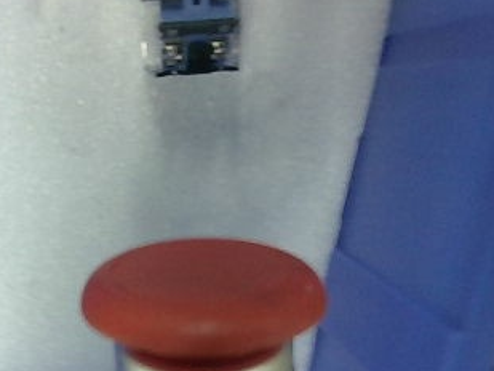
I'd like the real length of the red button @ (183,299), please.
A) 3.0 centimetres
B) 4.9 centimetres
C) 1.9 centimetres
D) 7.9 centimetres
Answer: B
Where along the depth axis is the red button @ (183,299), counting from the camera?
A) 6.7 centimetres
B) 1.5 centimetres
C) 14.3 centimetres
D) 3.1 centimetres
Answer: C
